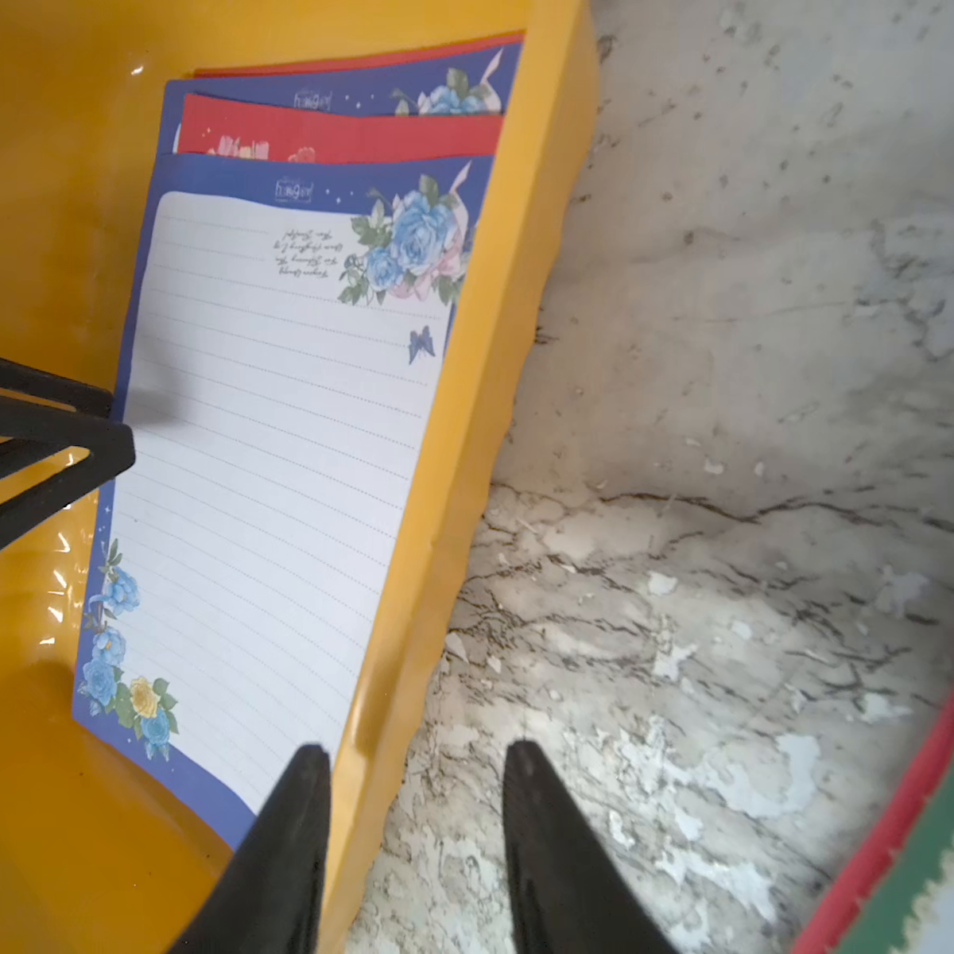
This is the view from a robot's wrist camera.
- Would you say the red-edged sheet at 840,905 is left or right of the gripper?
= right
